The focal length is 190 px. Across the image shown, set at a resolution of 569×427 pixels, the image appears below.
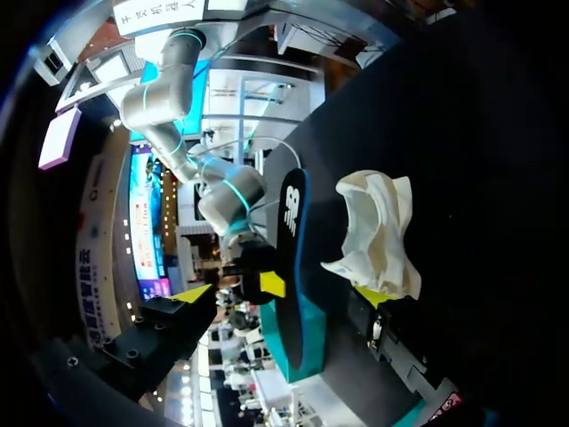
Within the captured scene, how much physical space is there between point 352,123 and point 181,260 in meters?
6.919

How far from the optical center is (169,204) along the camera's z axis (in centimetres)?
565.2

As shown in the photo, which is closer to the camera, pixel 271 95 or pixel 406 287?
pixel 406 287

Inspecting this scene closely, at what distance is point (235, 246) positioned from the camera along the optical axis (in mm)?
382

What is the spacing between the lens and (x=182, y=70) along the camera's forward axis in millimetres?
285

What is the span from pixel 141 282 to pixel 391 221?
768.6 centimetres

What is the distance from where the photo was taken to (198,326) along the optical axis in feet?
0.257

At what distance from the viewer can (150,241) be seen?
5.361 meters

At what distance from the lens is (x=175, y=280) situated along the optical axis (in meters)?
5.818

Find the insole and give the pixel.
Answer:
[292, 222]

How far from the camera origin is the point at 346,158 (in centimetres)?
42.2

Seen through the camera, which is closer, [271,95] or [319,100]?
[319,100]

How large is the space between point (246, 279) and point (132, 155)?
7.237 meters

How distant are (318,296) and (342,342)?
0.586 feet

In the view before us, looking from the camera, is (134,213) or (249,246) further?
(134,213)

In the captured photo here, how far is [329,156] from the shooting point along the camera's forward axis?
48.6cm

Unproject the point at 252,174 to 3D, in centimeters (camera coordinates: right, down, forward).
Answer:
(-7.6, -10.8, 46.1)

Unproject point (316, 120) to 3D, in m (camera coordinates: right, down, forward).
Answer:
(0.104, -0.306, 0.531)
